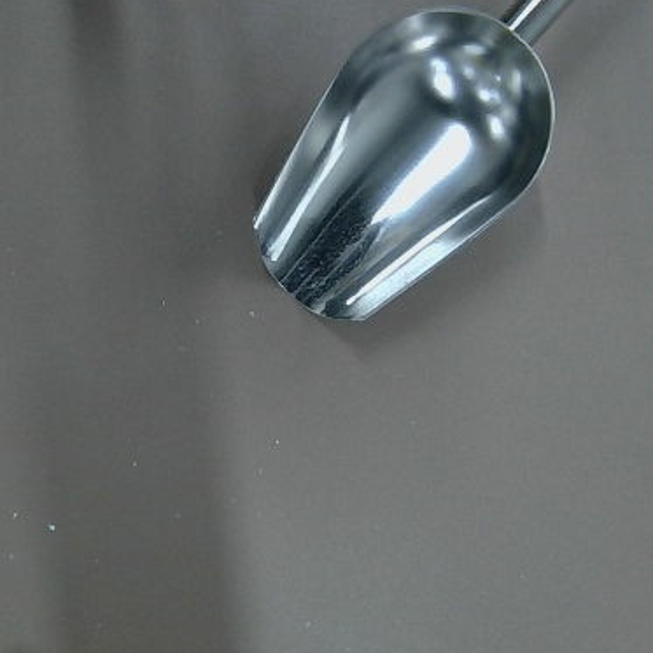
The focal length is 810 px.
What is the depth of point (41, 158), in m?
0.403
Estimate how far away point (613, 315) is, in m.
0.373
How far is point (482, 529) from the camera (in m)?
0.375
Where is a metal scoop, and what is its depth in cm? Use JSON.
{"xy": [410, 160], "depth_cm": 36.1}
